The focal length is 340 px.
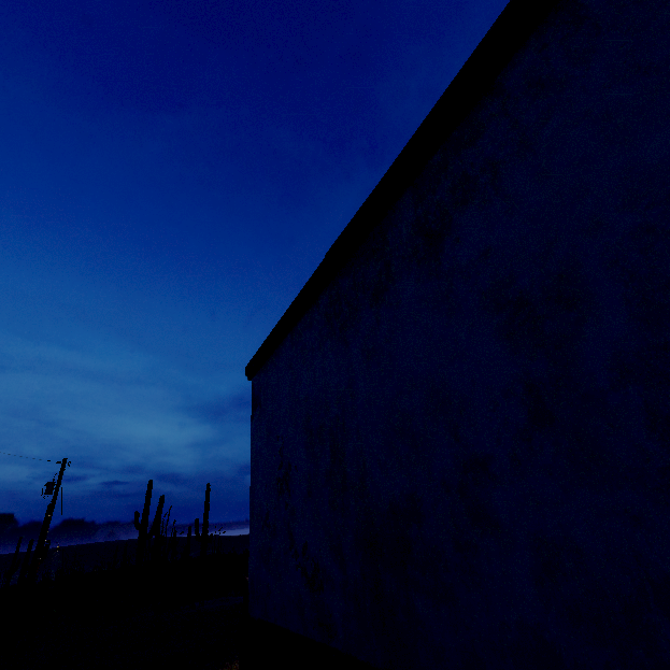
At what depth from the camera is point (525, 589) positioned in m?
1.53

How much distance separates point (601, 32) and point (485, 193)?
0.82m

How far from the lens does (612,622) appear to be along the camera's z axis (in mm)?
1254

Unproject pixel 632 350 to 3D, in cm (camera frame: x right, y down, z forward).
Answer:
(116, 6, 133)

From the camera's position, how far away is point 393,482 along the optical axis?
2399 millimetres

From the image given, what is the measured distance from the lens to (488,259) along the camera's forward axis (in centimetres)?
199

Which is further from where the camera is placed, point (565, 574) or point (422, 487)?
point (422, 487)

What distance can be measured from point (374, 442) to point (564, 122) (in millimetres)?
2279

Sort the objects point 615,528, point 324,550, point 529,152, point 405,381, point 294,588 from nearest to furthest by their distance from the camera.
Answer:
point 615,528, point 529,152, point 405,381, point 324,550, point 294,588

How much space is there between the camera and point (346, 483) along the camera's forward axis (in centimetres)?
289

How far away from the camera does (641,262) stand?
4.42 feet

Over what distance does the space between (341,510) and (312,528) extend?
23.1 inches

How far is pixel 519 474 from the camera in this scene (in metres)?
1.63

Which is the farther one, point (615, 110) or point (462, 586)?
point (462, 586)

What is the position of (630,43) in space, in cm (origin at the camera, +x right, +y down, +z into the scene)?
(131, -129, 151)

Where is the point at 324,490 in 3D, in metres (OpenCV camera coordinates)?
(-0.09, 1.44, 3.19)

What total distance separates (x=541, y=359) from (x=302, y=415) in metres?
2.72

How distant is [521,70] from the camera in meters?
2.00

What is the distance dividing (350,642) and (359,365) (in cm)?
205

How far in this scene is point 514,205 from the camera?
190cm

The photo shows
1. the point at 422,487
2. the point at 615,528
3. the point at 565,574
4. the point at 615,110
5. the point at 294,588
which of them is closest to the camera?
the point at 615,528

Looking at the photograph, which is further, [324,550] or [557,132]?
[324,550]

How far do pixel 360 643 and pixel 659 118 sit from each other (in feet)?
11.2
